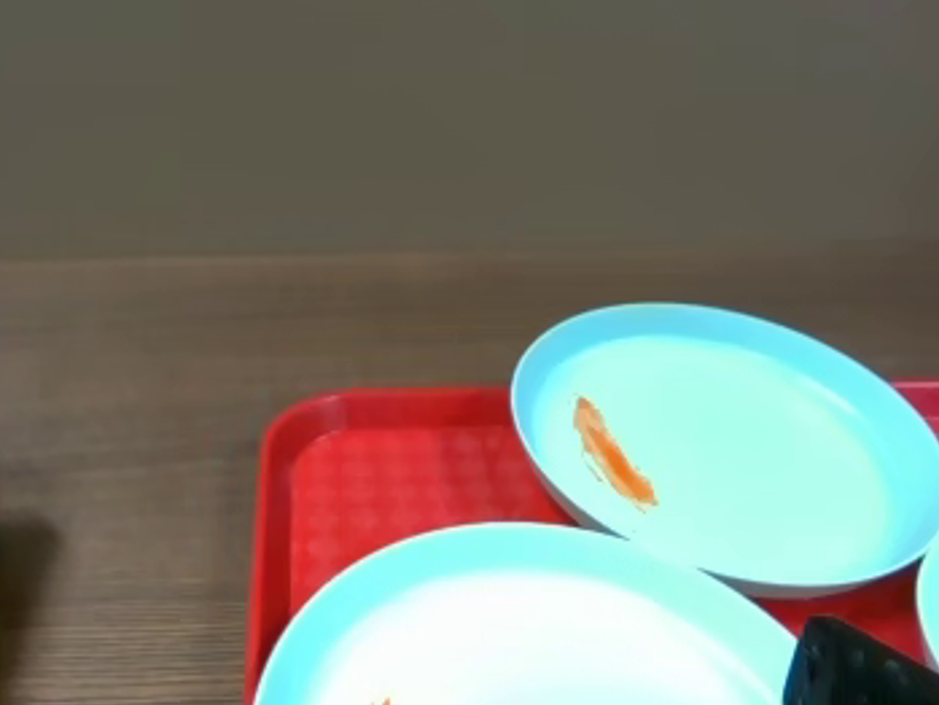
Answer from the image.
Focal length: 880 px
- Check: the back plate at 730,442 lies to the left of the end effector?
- no
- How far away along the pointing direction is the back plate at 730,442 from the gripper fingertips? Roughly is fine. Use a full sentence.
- The forward distance from the fingertips along the gripper's axis to the back plate at 730,442 is 28 cm.
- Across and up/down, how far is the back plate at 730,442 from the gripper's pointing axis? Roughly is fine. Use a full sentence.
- It's 18 cm to the right and 14 cm down in the gripper's frame.
